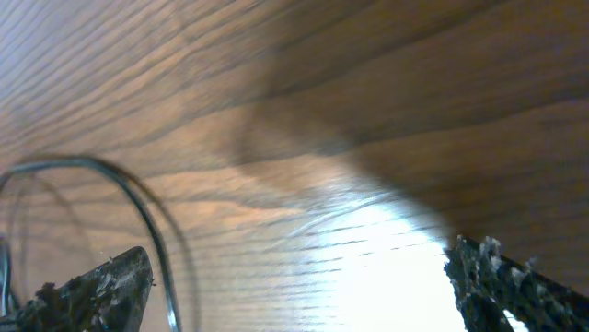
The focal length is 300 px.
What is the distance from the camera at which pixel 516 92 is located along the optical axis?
0.277ft

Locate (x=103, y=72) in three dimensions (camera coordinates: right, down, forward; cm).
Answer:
(-10.1, -5.0, 15.9)

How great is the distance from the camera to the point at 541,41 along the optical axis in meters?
0.080

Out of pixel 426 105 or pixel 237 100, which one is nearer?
pixel 426 105

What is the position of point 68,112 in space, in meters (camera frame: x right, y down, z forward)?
(-0.136, -0.032, 0.180)

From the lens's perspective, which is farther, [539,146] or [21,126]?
[21,126]

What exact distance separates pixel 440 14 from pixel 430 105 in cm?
2.7

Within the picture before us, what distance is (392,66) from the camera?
3.83 inches

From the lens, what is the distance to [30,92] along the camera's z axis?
0.637 ft

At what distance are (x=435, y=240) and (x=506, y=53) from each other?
61mm

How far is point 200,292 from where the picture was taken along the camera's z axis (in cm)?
15.9

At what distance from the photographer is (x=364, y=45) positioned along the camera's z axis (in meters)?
0.100

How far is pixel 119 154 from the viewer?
16.6 cm

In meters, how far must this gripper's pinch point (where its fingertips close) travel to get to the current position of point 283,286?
0.043

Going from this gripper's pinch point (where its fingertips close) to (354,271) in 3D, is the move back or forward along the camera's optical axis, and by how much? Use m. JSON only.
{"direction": "forward", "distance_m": 0.022}

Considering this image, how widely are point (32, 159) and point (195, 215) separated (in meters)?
0.151

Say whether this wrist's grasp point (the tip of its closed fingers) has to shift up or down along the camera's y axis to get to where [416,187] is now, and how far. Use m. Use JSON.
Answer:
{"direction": "up", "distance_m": 0.027}

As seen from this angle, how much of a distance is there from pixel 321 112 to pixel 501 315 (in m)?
0.082

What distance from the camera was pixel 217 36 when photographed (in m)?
0.124

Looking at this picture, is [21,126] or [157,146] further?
[21,126]

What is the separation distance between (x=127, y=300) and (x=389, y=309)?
91 millimetres

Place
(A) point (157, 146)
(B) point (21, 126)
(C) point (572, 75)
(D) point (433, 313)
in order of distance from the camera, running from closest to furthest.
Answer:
1. (C) point (572, 75)
2. (D) point (433, 313)
3. (A) point (157, 146)
4. (B) point (21, 126)

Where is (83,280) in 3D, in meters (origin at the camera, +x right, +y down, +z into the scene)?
(-0.050, 0.028, 0.071)

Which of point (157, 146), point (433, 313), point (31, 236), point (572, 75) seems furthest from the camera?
point (31, 236)

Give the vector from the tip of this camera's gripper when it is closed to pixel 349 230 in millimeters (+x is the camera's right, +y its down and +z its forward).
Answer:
(22, -10, 20)

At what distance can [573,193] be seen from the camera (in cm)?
8.3

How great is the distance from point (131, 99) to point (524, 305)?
17.4 centimetres
